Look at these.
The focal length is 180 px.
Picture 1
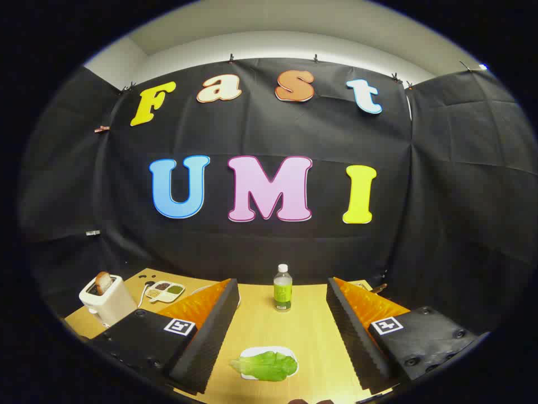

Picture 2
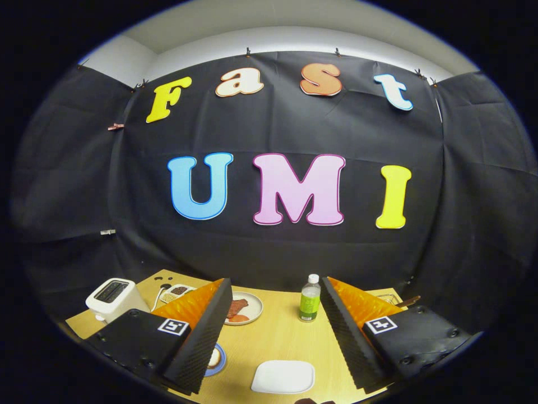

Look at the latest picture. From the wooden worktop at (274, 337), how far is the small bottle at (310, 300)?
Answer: around 0.181 metres
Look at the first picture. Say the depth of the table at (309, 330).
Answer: around 0.415 metres
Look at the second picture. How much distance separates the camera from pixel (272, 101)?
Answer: around 0.690 metres
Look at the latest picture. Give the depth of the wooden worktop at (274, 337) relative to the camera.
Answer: around 0.406 metres
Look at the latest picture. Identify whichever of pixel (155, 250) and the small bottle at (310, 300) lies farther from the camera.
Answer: pixel (155, 250)
